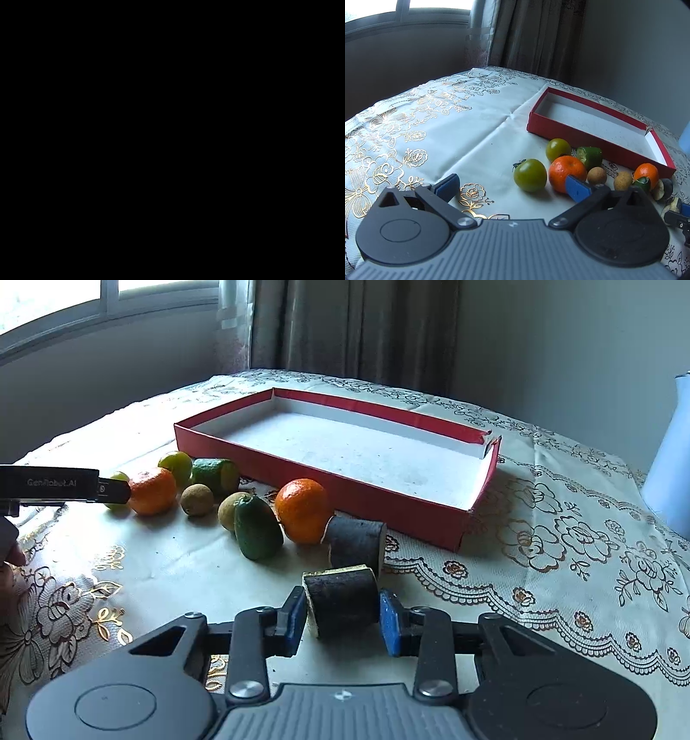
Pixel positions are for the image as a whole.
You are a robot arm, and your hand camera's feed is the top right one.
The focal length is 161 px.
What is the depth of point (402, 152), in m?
0.170
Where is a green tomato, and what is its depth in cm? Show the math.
Pixel: (530, 175)
Endpoints: (514, 179), (546, 172)
Size in the image = √((546 - 514)² + (179 - 172)²) = 33 px
Physical size ≈ 3.4 cm
Distance from the camera = focal length × physical size / size in the image = 161 × 3.4 / 33 = 16.6 cm
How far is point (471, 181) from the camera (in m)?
0.160
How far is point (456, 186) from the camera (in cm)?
12.8
